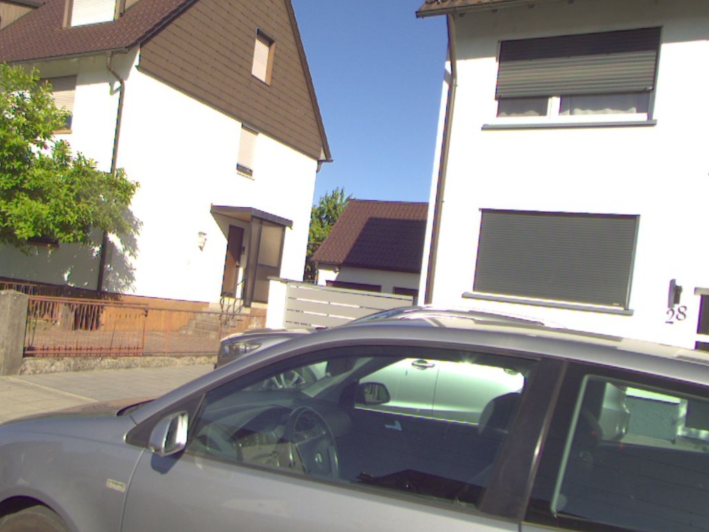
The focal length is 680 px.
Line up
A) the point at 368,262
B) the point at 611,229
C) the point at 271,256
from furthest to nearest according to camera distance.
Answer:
the point at 368,262 > the point at 271,256 > the point at 611,229

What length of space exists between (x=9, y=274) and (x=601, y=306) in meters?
13.8

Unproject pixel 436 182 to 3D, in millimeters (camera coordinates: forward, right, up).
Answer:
(11970, 1361, 1366)

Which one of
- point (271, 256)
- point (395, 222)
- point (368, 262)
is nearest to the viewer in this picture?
point (271, 256)

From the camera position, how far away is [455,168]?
11.9 metres

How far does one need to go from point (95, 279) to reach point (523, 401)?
14654 mm

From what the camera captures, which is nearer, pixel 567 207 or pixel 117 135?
pixel 567 207

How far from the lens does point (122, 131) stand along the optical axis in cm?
1526

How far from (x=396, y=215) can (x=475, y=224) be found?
16.8 metres

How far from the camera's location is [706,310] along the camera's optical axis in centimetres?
1042

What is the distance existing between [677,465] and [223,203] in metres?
16.8

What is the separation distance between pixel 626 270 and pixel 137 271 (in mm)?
10518

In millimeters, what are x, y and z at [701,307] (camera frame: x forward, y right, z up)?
(10800, 5079, -622)

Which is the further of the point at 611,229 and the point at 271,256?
the point at 271,256

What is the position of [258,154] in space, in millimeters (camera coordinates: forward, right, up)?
(20169, -2878, 3188)

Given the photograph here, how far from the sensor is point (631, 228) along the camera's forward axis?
10.8 m

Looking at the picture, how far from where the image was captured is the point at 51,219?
11.4 meters

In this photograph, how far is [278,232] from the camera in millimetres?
19312

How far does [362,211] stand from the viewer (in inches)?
1143

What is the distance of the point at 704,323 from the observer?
34.5 feet

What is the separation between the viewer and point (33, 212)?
442 inches

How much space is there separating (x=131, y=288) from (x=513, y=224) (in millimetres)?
8968

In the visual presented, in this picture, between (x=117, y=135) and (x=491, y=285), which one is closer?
(x=491, y=285)
